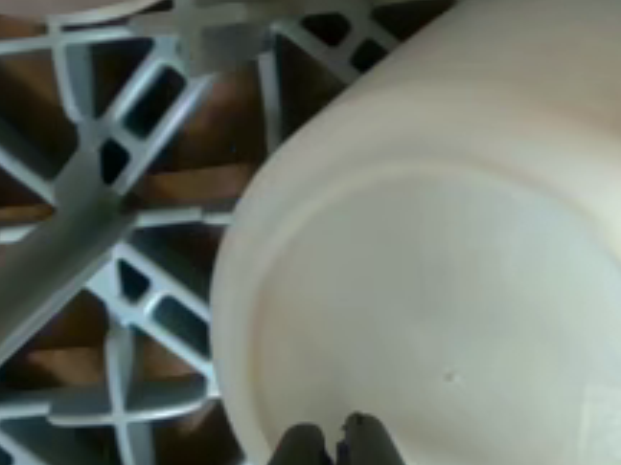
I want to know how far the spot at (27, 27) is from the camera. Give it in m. ~0.180 metres
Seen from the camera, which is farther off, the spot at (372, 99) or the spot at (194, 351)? The spot at (194, 351)
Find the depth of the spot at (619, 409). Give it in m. ~0.100 metres
